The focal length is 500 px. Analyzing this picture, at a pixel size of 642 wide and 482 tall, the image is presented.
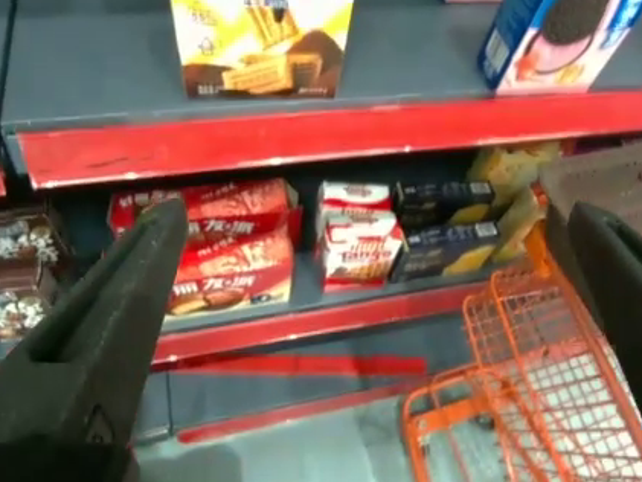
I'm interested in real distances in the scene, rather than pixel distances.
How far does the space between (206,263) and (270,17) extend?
1.247 ft

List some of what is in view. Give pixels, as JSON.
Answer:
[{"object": "orange wire cart", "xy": [529, 397]}]

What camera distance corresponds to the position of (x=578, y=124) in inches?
16.86

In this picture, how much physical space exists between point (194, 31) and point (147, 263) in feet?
0.824

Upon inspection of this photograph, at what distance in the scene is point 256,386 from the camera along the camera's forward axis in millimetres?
1016

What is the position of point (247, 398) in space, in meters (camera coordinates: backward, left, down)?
(-1.004, 0.142, 0.311)

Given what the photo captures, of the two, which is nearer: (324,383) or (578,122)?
(578,122)

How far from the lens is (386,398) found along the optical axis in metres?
1.109

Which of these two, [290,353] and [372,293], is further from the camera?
[290,353]

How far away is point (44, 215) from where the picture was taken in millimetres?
613

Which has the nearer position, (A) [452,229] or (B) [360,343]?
(A) [452,229]

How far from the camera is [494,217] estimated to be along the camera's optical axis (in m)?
0.796

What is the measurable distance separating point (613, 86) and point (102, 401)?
0.462 meters

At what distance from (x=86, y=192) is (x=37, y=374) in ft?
2.468

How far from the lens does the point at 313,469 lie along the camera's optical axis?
3.496 ft

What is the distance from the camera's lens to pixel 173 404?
3.217ft

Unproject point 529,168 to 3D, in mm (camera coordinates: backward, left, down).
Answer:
(-740, -318, -110)

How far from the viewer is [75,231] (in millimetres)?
730
